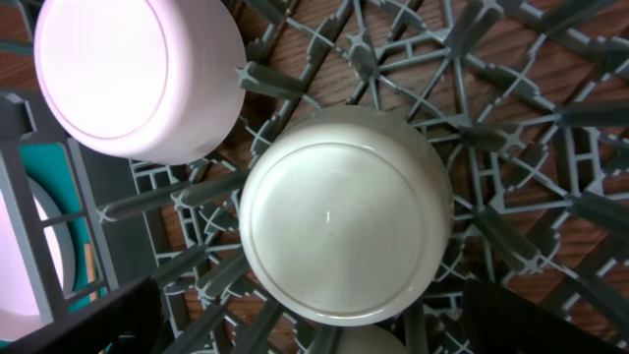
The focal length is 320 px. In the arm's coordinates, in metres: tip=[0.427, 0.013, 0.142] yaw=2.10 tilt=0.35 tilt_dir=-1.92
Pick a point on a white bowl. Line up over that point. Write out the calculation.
White bowl: at (346, 203)
Spot straight below the gripper: (337, 236)
Gap right in the picture ≈ 0.004 m
Gap up in the picture ≈ 0.015 m
Picture right, in the arm's axes = (cos(yaw), sin(yaw)) = (cos(2.10), sin(2.10)) = (-0.505, 0.863)
Picture up, in the arm's axes = (-sin(yaw), cos(yaw)) = (-0.863, -0.505)
Move = gap right × picture right + gap up × picture up = 0.004 × (-0.505, 0.863) + 0.015 × (-0.863, -0.505) = (-0.015, -0.004) m
Goal = tip + move = (0.427, 0.013) + (-0.015, -0.004) = (0.412, 0.009) m
Distance to move = √((-0.015)² + (-0.004)²) = 0.016 m
Lined up already (within 0.02 m)? 0.016 < 0.02, so yes
